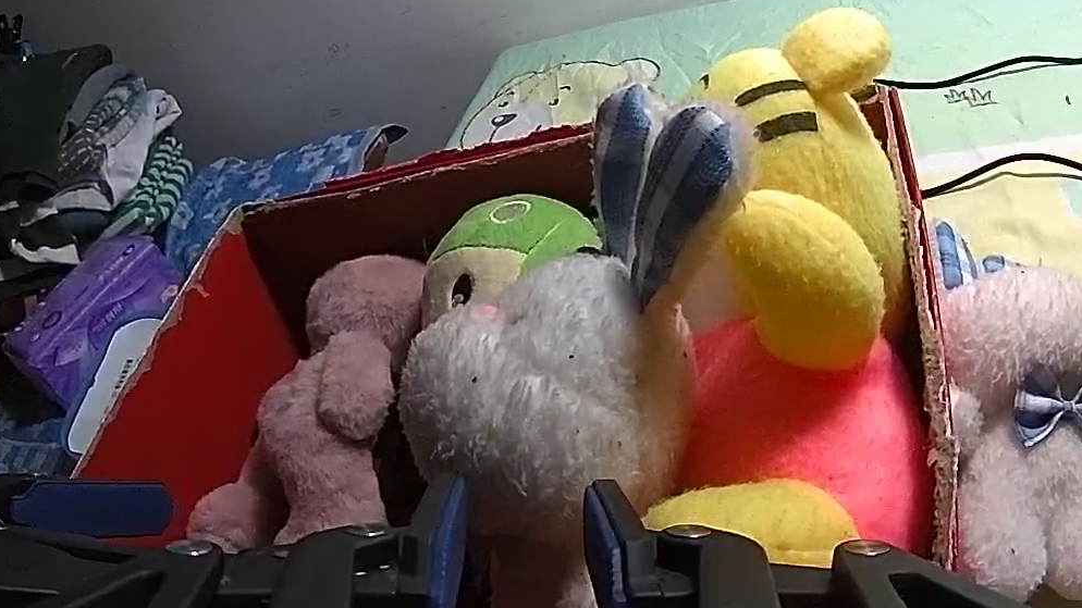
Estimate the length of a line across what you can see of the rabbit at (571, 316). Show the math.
Real size ≈ 13.7 cm
Edges: (490, 585), (641, 85)
Size in the image = √((641 - 490)² + (585 - 85)²) = 522 px
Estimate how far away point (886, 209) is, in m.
0.196
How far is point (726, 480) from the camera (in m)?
0.181
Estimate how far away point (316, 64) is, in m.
0.802
